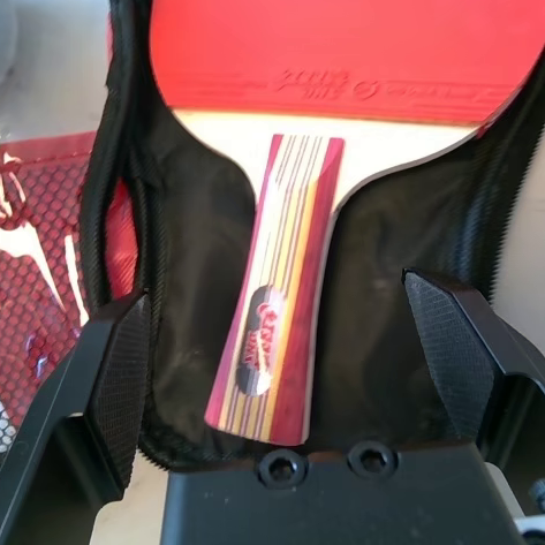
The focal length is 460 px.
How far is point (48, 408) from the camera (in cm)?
7.8
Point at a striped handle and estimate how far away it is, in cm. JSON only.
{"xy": [259, 398], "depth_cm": 15.1}
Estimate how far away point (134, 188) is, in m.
0.176
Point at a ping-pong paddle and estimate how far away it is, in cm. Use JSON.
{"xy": [326, 90], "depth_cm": 16.7}
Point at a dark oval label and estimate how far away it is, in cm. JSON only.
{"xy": [255, 371], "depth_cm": 15.2}
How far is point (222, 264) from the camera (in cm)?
17.4
